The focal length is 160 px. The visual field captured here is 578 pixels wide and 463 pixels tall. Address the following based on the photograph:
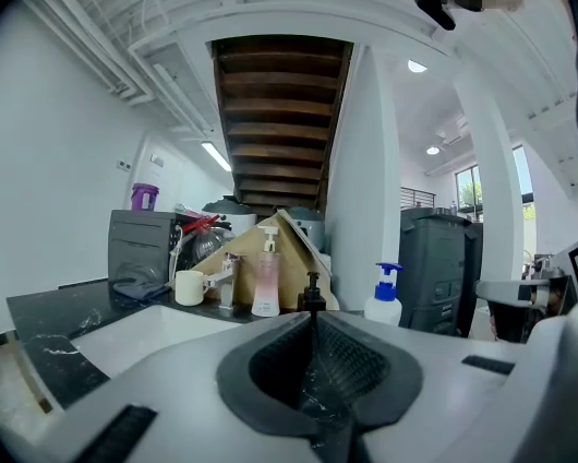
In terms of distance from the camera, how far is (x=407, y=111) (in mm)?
2919

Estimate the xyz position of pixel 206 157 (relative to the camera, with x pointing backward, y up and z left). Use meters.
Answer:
(-3.315, 1.588, 1.820)

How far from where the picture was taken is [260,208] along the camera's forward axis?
2587 mm

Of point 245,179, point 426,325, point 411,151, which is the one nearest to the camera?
point 426,325

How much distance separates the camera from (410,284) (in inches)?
30.48

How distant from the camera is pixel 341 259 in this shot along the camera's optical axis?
1.438m

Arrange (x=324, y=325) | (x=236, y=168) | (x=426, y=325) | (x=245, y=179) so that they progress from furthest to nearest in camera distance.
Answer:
1. (x=245, y=179)
2. (x=236, y=168)
3. (x=426, y=325)
4. (x=324, y=325)

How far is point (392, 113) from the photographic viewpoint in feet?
2.409

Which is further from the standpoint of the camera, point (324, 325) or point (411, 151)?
point (411, 151)

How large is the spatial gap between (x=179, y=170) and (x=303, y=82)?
2.502 meters

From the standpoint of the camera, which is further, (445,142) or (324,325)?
(445,142)

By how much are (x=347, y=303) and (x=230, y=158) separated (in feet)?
6.719

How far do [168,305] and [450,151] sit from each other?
7.179 metres

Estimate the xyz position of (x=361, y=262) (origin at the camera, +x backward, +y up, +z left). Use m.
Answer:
(-0.967, -0.199, -0.456)

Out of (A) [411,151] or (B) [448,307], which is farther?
(A) [411,151]

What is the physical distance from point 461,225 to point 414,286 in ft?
1.833

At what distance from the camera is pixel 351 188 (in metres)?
1.307

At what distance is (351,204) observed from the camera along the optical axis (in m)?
1.268

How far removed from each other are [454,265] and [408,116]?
4415 millimetres

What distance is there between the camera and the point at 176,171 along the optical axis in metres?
2.554

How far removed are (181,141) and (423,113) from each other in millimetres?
5346

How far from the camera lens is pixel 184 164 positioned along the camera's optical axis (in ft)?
8.961

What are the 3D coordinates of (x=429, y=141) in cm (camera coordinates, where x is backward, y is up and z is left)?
(-363.5, 285.9, -423.2)
